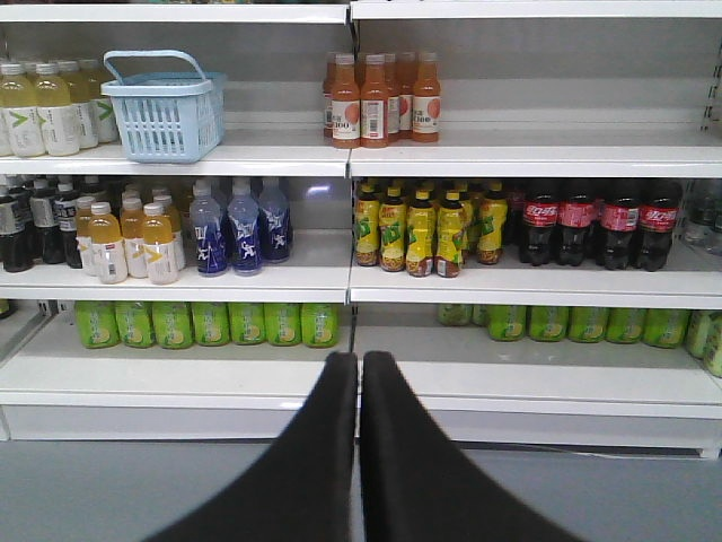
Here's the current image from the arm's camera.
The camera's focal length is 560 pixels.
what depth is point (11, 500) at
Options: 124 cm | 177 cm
124 cm
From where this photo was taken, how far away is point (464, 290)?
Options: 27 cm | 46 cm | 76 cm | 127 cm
127 cm
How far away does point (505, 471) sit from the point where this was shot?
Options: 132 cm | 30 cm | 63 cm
132 cm
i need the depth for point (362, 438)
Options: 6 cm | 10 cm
10 cm
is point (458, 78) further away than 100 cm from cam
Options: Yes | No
Yes
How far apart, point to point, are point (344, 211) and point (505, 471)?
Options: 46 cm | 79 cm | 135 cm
79 cm
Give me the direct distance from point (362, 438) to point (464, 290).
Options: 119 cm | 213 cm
119 cm
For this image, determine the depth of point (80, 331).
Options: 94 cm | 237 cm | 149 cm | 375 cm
149 cm
